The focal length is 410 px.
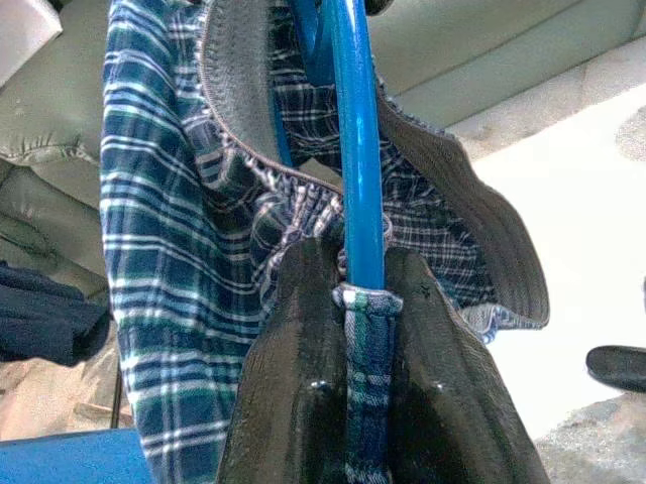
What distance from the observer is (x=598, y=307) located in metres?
0.702

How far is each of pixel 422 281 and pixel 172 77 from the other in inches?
5.94

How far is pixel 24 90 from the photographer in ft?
2.783

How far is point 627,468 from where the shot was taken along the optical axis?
0.589 meters

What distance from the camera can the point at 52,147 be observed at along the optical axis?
812 millimetres

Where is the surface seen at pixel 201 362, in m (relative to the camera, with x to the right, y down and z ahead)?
(-0.037, 0.036, 0.121)

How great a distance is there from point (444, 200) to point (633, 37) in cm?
103.0

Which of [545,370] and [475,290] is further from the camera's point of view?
[545,370]

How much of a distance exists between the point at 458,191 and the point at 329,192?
0.117m

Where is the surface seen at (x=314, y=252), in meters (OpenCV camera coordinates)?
(-0.002, 0.002, 0.077)

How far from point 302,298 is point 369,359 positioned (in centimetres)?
1.4

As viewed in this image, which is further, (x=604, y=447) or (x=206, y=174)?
(x=604, y=447)

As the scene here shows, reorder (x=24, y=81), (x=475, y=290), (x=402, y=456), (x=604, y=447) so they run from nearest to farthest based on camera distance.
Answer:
(x=402, y=456)
(x=475, y=290)
(x=604, y=447)
(x=24, y=81)

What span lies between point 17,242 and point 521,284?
1.146 metres

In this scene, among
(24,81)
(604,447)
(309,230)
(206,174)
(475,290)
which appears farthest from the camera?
(24,81)

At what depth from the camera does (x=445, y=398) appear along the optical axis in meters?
0.055

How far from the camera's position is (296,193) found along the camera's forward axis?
3.89 inches

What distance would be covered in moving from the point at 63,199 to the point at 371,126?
1.078 metres

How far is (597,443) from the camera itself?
61.5 centimetres

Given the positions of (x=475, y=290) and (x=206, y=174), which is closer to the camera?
(x=206, y=174)

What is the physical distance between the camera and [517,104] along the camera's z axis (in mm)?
973

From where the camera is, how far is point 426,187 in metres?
0.185

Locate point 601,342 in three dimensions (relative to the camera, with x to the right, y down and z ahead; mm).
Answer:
(463, 166, 674)
